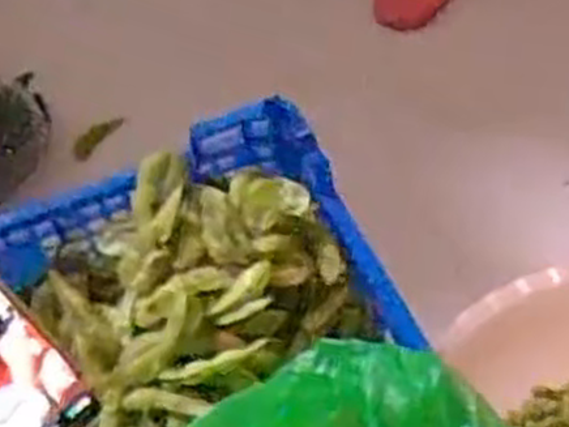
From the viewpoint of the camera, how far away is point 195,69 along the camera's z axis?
0.989 m

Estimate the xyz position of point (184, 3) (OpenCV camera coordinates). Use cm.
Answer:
(-9.8, -20.8, 100.8)

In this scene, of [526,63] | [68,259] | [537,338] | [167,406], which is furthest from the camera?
[526,63]

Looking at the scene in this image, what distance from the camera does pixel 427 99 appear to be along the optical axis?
3.123 ft

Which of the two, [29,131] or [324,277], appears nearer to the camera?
[324,277]

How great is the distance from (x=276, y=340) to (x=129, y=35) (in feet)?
1.750

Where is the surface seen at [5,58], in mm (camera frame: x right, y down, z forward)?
(-253, -144, 964)

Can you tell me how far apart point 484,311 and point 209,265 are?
0.226 metres

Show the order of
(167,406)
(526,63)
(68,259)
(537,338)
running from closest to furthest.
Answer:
(167,406) → (68,259) → (537,338) → (526,63)

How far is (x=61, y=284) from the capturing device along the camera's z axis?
0.590 meters

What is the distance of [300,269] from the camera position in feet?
1.809

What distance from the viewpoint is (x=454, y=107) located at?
949mm

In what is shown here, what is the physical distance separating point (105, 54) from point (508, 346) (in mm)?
499

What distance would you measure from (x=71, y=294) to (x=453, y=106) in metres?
0.479

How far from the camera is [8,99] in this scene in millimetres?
947

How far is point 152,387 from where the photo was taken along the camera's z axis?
545 mm

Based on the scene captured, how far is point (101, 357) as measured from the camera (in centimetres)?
57.4

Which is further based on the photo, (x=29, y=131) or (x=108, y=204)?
(x=29, y=131)

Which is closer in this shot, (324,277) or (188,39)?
(324,277)

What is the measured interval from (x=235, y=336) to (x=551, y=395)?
0.949 ft

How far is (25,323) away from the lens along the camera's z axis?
575mm

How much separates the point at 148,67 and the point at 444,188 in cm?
31.0

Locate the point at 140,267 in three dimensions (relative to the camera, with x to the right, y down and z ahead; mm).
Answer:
(-77, 28, 567)
